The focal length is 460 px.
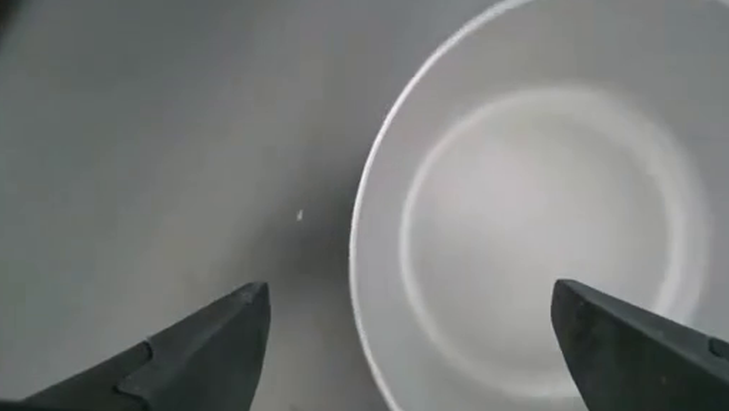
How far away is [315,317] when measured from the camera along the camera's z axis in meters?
0.217

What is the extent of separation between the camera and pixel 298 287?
21.8cm

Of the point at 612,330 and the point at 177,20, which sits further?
the point at 177,20

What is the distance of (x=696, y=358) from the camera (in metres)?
0.065

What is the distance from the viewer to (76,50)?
21.3cm

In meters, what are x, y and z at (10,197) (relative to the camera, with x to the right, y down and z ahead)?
(-0.163, -0.003, 0.214)

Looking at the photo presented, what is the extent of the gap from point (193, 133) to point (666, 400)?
8.10 inches

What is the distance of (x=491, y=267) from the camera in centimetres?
21.4

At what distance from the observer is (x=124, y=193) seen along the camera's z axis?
0.218 metres

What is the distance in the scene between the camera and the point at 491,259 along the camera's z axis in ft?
0.701

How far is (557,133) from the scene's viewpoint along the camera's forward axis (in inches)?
8.03

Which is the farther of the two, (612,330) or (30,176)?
(30,176)

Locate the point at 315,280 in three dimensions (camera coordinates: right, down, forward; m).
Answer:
(-0.023, 0.036, 0.218)

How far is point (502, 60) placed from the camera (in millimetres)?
191

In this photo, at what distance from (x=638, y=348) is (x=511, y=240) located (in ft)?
0.457

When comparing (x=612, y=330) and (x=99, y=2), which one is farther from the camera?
(x=99, y=2)

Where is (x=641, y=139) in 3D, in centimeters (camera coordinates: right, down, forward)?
(12.0, -2.9, 19.7)

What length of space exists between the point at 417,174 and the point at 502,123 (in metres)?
0.045

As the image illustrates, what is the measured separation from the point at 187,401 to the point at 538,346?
18.4 cm

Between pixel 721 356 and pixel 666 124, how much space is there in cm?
16.0

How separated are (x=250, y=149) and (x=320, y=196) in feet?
0.129
